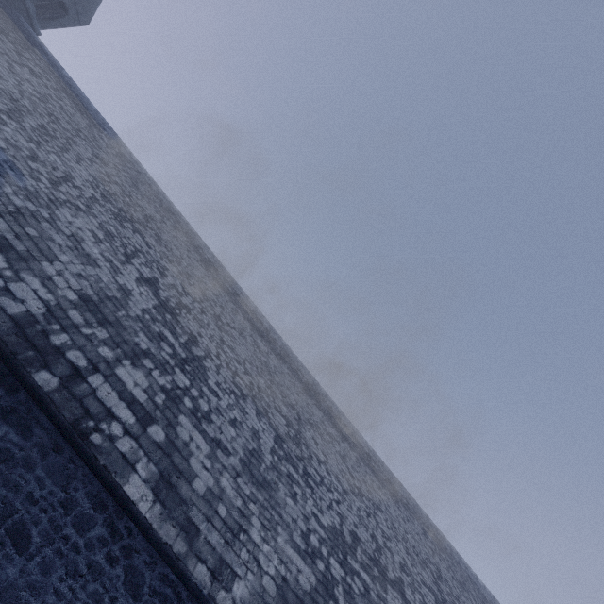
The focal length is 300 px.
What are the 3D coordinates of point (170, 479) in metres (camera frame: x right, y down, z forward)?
(-2.24, 3.03, 5.14)

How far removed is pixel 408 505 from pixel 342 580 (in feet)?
24.2

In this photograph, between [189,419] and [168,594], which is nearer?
[168,594]

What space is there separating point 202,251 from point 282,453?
8672 mm

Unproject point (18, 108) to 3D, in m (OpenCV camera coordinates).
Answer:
(-8.12, -5.55, 8.65)

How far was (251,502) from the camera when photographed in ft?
20.5

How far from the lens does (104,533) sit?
438 cm

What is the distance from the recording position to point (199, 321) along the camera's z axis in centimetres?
918

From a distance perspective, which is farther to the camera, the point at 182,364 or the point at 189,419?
the point at 182,364

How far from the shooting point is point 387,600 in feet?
24.9

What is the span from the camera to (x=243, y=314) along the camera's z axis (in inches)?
483

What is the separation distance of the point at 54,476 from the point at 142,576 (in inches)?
76.0

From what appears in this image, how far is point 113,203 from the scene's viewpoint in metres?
9.52

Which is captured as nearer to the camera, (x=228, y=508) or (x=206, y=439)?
(x=228, y=508)

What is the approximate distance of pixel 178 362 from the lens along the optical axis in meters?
7.20

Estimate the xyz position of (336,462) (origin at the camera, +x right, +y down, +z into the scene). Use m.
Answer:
(1.18, 5.52, 10.35)

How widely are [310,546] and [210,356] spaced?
509 cm

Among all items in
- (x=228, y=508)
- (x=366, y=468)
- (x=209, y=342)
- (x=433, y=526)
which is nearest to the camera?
(x=228, y=508)

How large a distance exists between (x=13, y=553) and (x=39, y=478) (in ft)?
2.86

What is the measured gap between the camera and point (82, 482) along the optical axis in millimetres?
4457

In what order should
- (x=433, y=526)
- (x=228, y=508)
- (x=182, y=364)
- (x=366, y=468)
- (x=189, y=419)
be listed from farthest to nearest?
(x=433, y=526)
(x=366, y=468)
(x=182, y=364)
(x=189, y=419)
(x=228, y=508)

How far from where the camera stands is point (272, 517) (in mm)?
6414

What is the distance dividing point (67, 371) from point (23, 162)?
5.89 m
